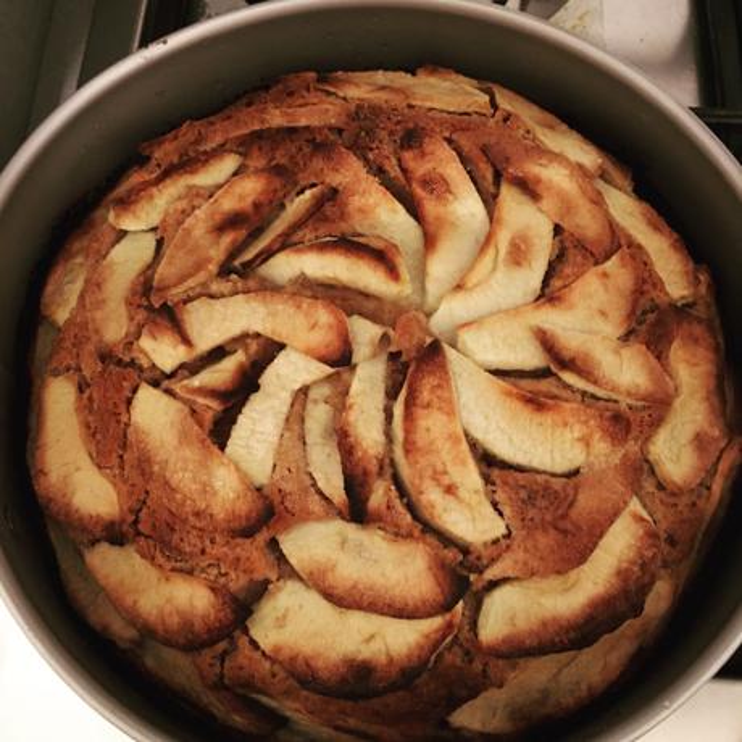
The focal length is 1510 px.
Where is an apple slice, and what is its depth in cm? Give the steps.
Location: (563, 676)
Opposite edges: (455, 728), (671, 604)
Size in the image = √((671 − 455)² + (728 − 604)²) = 249 px
Actual size ≈ 7.2 cm
Distance = focal length × actual size ÷ size in the image = 1510 × 7.2 ÷ 249 = 43.7 cm
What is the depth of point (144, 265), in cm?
45.4
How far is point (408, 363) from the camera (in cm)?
43.1
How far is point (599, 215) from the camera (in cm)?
45.9
